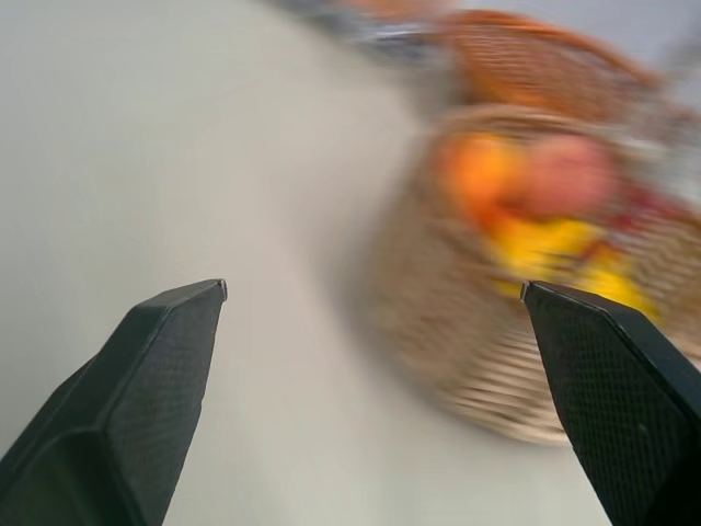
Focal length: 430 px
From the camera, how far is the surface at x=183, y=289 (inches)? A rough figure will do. 3 in
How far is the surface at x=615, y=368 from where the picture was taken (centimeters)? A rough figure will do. 7 cm
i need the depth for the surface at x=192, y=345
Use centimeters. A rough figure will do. 8 cm
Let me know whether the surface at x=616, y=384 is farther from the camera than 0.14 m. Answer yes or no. no
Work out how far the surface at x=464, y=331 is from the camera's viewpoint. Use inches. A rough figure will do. 8 in
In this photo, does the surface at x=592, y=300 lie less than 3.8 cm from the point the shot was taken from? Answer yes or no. no
